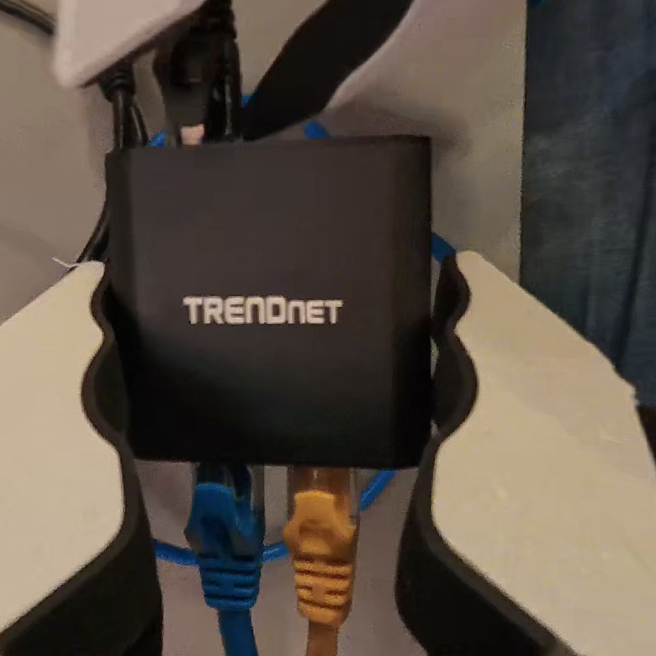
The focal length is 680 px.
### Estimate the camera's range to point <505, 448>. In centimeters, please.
Somewhere near 8.5 centimeters.

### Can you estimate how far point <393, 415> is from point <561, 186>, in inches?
Around 10.8 inches, point to point.

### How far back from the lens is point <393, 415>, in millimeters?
The depth is 106 millimeters.

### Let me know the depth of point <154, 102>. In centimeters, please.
Approximately 24.4 centimeters.

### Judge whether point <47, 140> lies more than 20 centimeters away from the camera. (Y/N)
Y.

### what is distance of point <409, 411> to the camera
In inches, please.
The camera is 4.2 inches from point <409, 411>.

